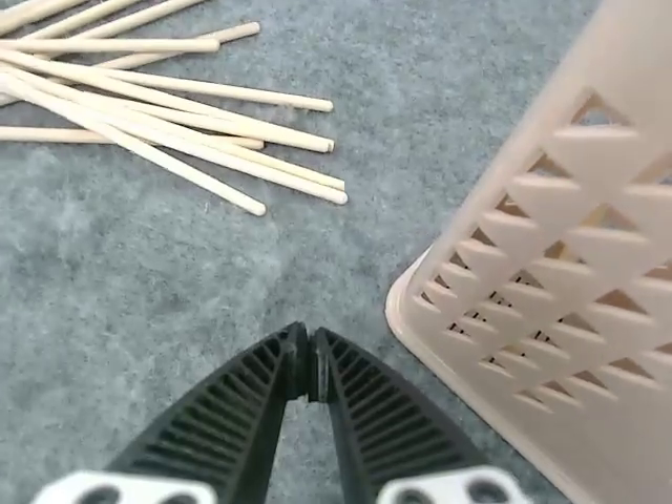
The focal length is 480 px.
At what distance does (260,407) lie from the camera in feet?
0.316

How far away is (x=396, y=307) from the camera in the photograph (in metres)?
0.196

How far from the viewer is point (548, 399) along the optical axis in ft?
0.505

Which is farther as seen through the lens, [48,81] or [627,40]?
[48,81]

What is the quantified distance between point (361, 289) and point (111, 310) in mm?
97

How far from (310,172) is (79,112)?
102 mm

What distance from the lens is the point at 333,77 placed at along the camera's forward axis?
244 millimetres

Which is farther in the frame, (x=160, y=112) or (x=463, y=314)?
(x=160, y=112)

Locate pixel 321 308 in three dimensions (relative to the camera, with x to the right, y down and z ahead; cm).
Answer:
(-0.4, 2.4, 19.3)

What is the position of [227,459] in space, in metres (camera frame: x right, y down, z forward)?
(-0.018, 0.036, 0.081)

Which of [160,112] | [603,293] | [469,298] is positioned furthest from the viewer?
[160,112]

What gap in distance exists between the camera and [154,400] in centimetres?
17.0

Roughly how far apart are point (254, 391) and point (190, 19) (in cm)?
21.6

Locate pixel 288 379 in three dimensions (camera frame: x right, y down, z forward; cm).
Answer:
(-1.1, 3.2, 11.9)

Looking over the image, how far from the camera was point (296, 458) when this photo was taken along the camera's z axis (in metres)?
0.169

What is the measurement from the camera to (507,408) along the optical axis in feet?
0.584

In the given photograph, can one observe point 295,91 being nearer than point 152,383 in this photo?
No

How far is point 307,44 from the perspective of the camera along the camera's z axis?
252mm

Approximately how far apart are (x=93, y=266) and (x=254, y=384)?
0.371 ft

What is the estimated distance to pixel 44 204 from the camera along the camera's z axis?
19.4cm

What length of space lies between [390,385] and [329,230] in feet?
0.368

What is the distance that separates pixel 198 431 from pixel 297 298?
10.6cm

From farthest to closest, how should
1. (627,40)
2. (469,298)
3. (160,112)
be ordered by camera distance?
1. (160,112)
2. (469,298)
3. (627,40)
